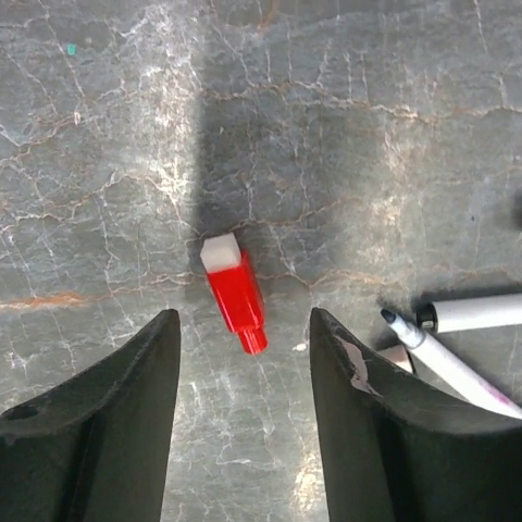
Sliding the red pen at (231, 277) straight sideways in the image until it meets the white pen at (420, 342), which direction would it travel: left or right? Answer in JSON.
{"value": "right"}

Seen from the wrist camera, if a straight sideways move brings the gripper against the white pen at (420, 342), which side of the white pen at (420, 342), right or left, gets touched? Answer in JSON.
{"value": "left"}

